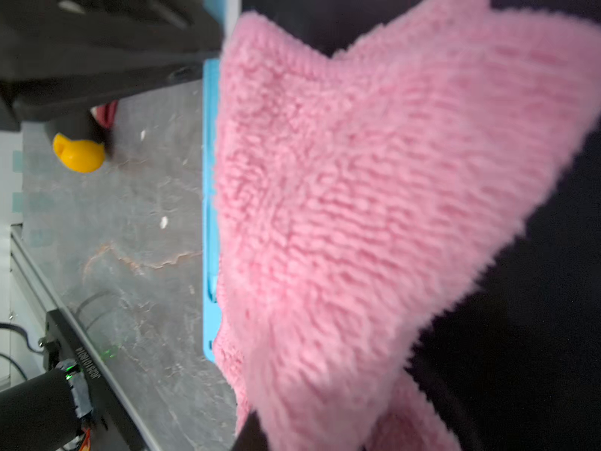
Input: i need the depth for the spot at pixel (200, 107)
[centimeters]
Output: Close to 14.4 centimeters.
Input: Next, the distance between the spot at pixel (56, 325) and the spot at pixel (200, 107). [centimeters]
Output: 31.0 centimeters
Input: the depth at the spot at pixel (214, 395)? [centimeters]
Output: Looks like 15.7 centimeters.
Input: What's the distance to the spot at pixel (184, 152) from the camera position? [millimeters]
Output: 155 millimeters.
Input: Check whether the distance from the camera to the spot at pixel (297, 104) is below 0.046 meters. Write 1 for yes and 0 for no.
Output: 0
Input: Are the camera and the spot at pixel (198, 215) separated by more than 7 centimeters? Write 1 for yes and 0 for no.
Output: 1
